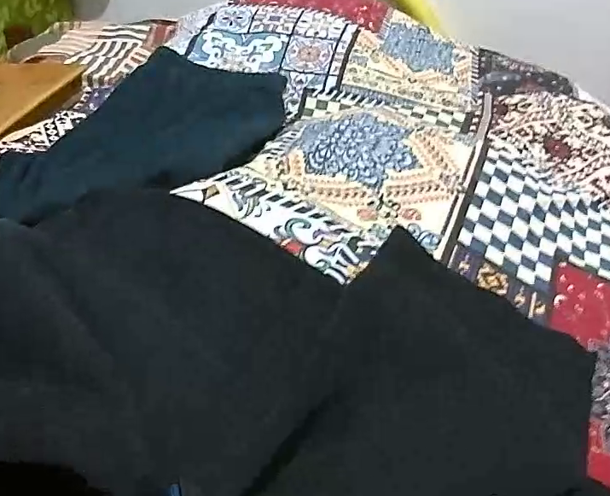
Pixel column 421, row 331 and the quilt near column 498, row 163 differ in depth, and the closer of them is pixel column 421, row 331.
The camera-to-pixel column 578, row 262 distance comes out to 41.2 cm.
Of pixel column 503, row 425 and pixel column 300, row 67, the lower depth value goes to pixel column 503, row 425.
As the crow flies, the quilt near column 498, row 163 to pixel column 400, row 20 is 41.3 cm.
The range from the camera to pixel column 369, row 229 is 37.1 cm.
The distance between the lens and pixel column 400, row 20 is 76.9 cm.
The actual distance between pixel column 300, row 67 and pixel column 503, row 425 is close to 55.6 cm.
